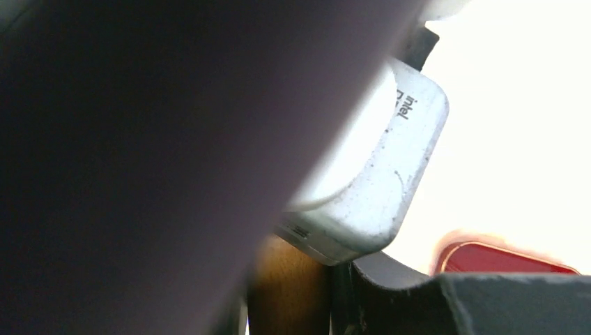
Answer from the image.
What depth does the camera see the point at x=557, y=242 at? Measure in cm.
34 cm
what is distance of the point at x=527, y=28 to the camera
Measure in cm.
31 cm
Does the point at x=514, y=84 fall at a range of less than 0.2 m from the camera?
no
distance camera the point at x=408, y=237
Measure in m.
0.32 m
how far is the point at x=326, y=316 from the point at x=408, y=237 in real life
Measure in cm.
24 cm
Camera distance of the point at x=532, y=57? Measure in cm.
32 cm
